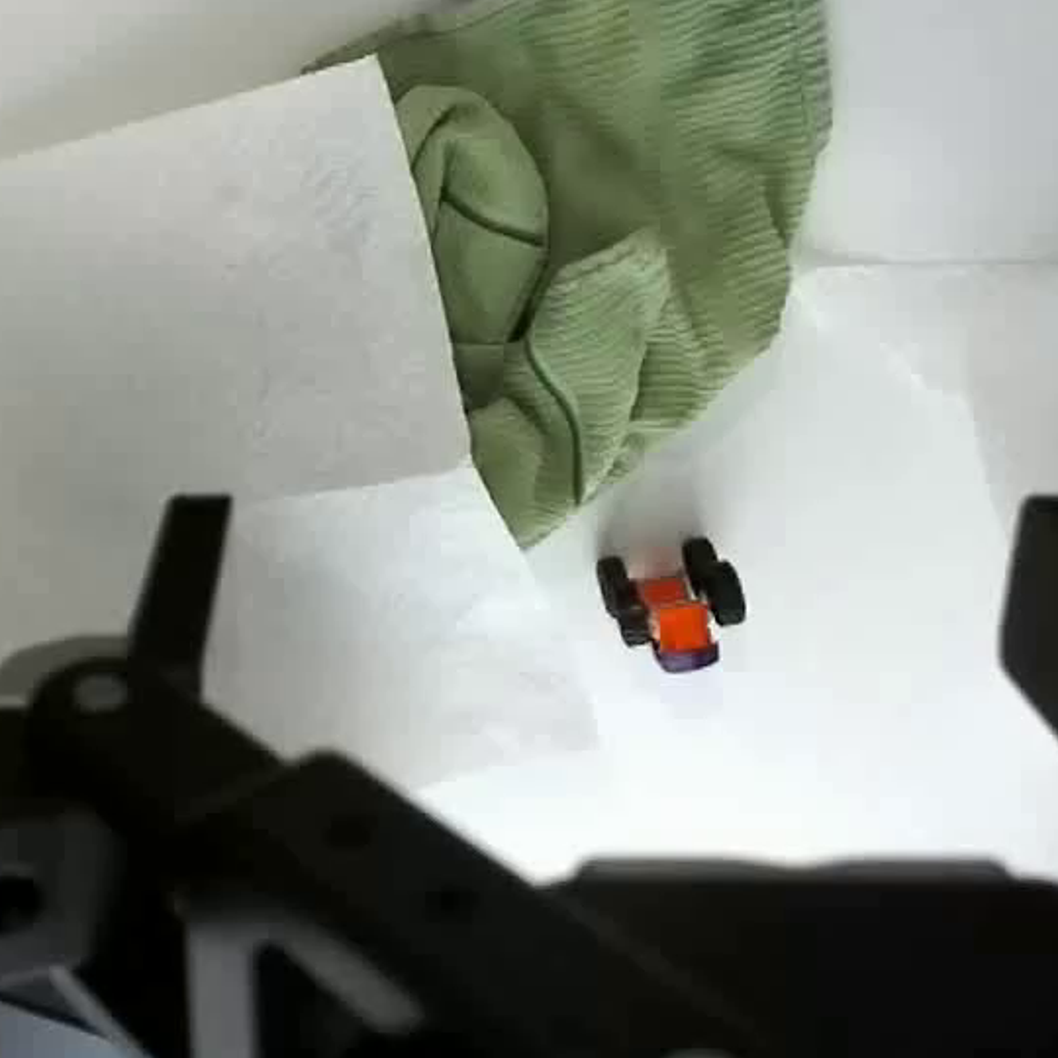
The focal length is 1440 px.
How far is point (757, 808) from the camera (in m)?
0.69
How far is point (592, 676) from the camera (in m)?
0.67
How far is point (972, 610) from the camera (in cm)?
65.7
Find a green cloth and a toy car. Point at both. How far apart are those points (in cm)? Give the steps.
Green cloth: at (612, 93), depth ≈ 56.0 cm
Toy car: at (665, 606), depth ≈ 58.6 cm
Gap across the image ≈ 20.6 cm
Depth gap = 58.6 − 56.0 = 2.6 cm
Straight-line distance = √(gap across the image² + depth gap²) = √(20.6² + 2.6²) = 20.8 cm
